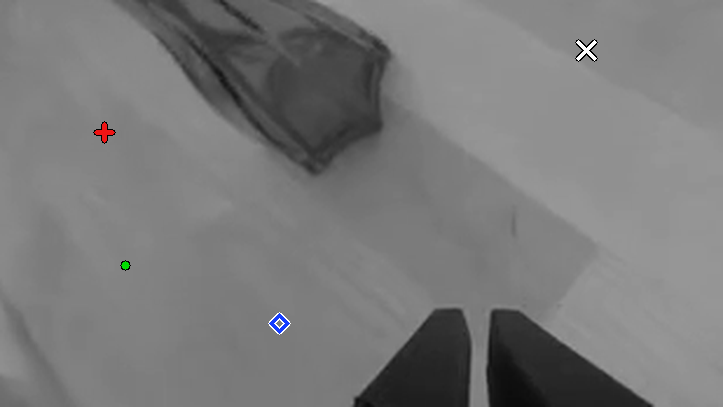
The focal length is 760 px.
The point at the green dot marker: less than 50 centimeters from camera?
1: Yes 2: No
1

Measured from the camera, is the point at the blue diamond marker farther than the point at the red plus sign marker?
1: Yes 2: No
2

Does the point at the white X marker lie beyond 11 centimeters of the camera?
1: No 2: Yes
2

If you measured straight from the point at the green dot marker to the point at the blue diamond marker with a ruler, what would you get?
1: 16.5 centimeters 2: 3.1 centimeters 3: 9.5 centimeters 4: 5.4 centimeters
3

